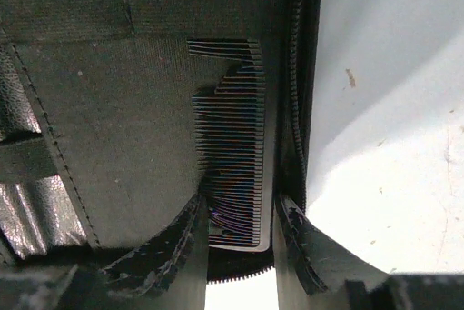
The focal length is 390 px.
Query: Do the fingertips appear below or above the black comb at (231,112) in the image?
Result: In the image, the fingertips are below the black comb at (231,112).
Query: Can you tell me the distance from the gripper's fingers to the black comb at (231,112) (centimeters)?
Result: It measures 4.0 cm.
